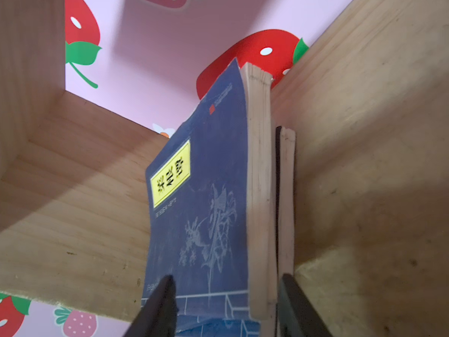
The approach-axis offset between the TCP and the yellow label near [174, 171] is 0.113 metres.
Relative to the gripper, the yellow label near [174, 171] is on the left.
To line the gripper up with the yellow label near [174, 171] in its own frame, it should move 0.044 metres left and 0.022 metres down.
